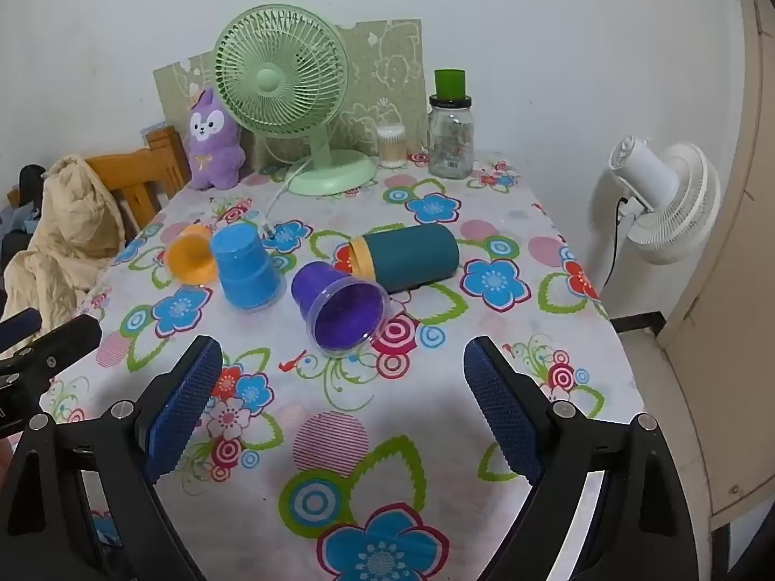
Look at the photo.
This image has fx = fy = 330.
If you scanned the image starting at its left edge, which would you reach last, the teal cup at column 407, row 259 or the blue cup at column 246, row 269? Answer in JSON.
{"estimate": "the teal cup"}
In a list sorted by increasing x-coordinate, would an object exactly at the image centre come before or after the blue cup at column 246, row 269? Answer in JSON.
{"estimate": "after"}
If the gripper were directly over the purple cup at column 340, row 310 but should be over the orange cup at column 190, row 256, which way should it shift to correct the error, left or right? Answer in JSON.
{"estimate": "left"}
